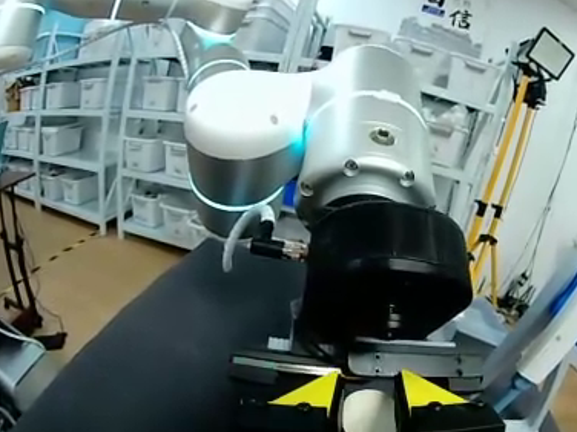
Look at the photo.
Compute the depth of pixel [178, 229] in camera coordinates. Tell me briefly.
I'd say 2.14 metres.
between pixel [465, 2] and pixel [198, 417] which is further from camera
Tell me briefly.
Pixel [465, 2].
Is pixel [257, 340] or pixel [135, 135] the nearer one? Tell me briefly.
Pixel [257, 340] is nearer.
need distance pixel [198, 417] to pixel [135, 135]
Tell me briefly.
They're about 2.65 metres apart.
